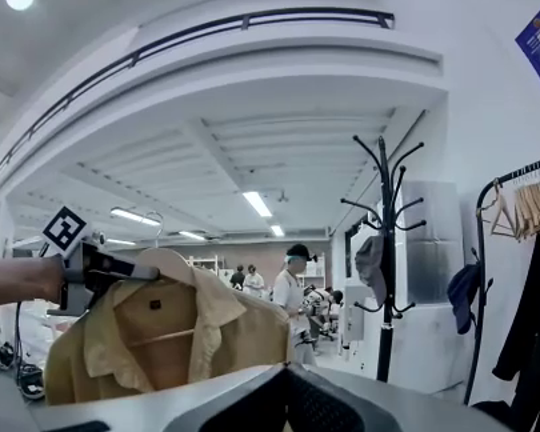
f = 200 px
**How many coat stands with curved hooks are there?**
There is one coat stand with curved hooks.

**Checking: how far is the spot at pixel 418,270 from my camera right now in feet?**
2.7

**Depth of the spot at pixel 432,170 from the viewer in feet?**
4.1

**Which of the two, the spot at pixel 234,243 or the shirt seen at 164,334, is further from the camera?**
spot at pixel 234,243

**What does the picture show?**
A gripper device holds up a tan collared jacket on a hanger in a large white room, with a black coat stand, a clothes rack and people working in the background.

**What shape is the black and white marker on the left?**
Square, tilted at an angle.

